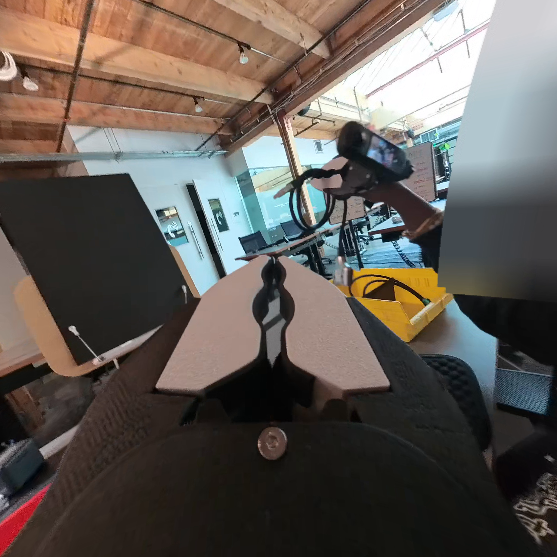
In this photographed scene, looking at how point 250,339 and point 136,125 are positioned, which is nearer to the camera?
point 250,339

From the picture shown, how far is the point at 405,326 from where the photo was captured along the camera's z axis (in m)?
0.51

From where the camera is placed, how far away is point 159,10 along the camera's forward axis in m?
2.46

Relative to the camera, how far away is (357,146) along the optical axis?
1.114 feet

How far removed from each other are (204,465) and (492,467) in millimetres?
383

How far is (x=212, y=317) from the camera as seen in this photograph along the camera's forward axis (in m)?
0.09

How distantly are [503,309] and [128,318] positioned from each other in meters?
0.72

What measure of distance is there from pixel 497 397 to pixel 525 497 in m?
0.21

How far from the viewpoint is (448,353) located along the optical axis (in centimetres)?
46.5

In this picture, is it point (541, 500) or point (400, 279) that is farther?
point (400, 279)

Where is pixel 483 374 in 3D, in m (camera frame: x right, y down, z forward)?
(0.330, 0.155, 0.398)

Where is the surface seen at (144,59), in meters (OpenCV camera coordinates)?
(-1.622, -2.628, 2.873)

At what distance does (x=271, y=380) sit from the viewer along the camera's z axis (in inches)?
17.47

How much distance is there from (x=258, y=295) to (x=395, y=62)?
19.933 feet

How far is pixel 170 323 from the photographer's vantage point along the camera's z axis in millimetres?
84

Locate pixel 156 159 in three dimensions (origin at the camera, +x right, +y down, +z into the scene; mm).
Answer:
(-2423, -2344, 4753)

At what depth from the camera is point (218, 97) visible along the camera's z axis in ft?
14.35

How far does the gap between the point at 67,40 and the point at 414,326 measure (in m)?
3.88

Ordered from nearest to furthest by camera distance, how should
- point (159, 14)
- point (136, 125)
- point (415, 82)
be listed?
point (159, 14) < point (136, 125) < point (415, 82)

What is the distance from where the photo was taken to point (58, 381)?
112.70 inches

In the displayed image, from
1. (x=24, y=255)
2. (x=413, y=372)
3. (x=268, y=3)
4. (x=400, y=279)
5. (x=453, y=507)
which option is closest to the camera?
(x=453, y=507)

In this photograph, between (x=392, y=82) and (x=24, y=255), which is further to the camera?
(x=392, y=82)
